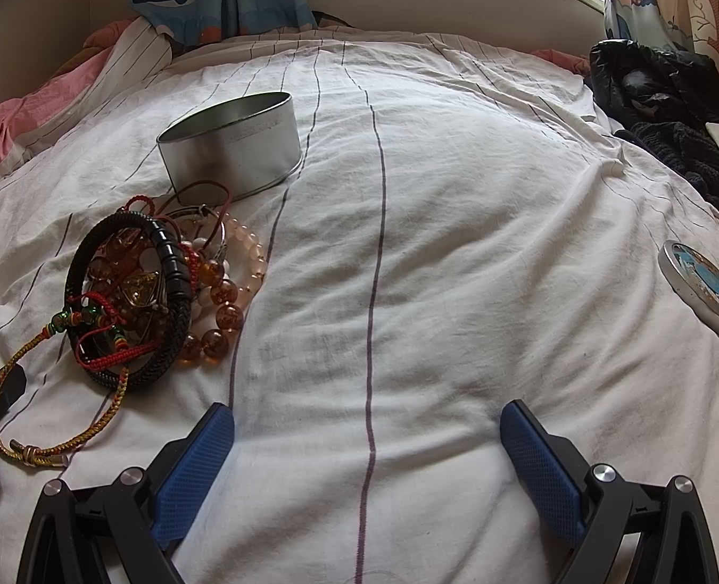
Q: I want to know how far the round silver tin seen at column 232, row 146 is from the camera.
A: around 0.166 meters
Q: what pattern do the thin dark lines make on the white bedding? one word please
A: stripes
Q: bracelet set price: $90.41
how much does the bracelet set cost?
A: $90.41
Q: Estimate, in the real 3D scene, the distance from the spot at column 503, row 236 to the round silver tin seen at column 232, row 146.
A: around 0.159 meters
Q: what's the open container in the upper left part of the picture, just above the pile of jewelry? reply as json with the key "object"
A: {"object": "metal tin"}
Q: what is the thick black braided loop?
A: it's a black braided bracelet.
